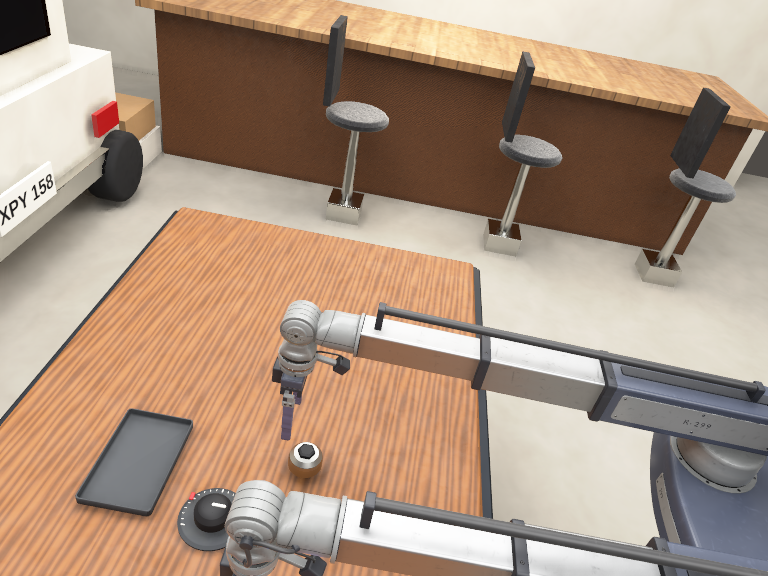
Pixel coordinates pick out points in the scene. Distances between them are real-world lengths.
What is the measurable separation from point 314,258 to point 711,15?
4190mm

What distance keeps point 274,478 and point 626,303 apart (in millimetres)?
2762

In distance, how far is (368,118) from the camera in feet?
10.58

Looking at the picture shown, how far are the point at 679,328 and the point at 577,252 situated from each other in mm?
794

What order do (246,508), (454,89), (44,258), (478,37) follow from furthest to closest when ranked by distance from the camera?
(478,37), (454,89), (44,258), (246,508)

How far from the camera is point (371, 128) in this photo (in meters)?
3.17

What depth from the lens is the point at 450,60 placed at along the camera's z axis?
328.2 cm

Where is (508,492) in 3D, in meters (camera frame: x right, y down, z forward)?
(0.471, 0.773, 2.203)

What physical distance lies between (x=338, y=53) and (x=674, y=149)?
1980 millimetres

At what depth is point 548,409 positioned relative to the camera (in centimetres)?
259.0

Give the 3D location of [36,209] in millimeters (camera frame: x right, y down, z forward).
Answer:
(-1520, -343, 2549)

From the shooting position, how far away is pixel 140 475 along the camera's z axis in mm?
1129

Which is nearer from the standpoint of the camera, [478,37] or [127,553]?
[127,553]

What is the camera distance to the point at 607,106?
346.4 centimetres

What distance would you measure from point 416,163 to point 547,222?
979 mm

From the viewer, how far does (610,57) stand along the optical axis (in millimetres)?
4003

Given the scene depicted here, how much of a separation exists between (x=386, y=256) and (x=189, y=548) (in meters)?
1.09

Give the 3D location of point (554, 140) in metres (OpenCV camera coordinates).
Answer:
(1.058, -0.915, 3.615)

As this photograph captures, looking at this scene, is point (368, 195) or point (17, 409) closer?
point (17, 409)

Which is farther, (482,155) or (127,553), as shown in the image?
(482,155)

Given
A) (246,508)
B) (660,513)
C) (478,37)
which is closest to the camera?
(246,508)

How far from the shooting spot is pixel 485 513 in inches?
48.43

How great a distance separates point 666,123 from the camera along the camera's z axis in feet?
11.44
